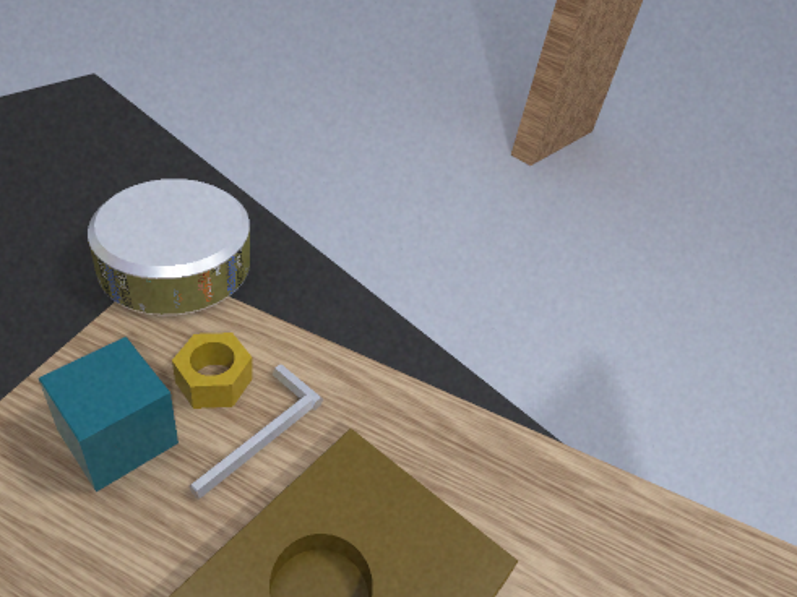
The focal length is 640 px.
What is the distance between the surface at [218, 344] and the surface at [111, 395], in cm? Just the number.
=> 6.4
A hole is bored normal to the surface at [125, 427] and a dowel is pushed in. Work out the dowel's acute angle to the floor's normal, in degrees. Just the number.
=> 89
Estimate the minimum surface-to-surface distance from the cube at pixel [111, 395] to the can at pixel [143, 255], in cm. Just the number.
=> 4.5
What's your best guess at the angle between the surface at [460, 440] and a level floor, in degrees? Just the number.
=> 0
